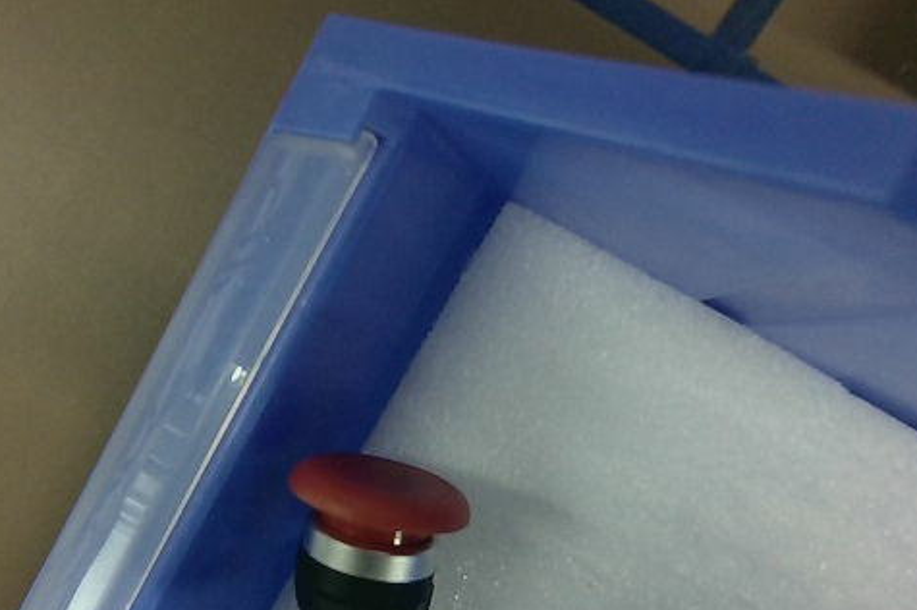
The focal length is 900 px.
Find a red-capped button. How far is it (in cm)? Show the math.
Position in the image: (379, 504)
Edge pixels: (290, 486), (468, 522)
Apparent span = sqrt((468 - 290)**2 + (522 - 486)**2) = 182 px
True span ~ 3.7 cm
Distance from the camera = focal length * true span / apparent span = 900 * 3.7 / 182 = 18.3 cm
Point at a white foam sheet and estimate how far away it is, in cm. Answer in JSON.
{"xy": [705, 529], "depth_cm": 20.9}
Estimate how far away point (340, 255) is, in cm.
17.8
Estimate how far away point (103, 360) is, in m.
0.250
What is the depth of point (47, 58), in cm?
24.6
